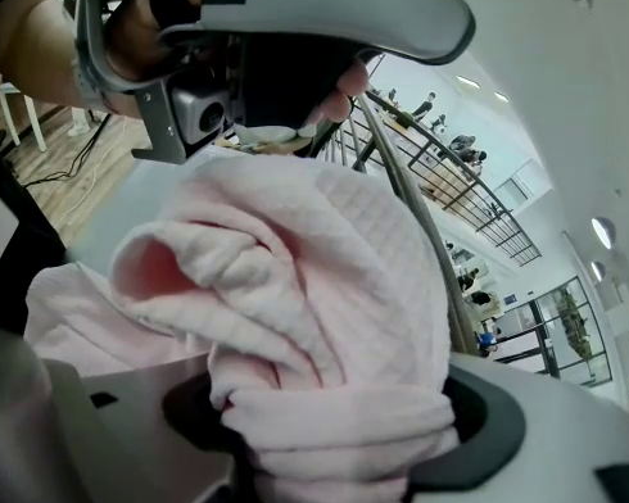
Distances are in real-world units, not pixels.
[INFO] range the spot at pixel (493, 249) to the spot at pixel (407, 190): 17.6 feet
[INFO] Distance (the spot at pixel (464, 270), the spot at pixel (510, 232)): 8.1 feet
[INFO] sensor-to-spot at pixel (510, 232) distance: 11.2 feet
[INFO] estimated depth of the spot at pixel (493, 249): 12.3 feet
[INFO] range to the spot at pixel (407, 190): 1.8 feet
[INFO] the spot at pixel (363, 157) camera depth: 3.4 feet
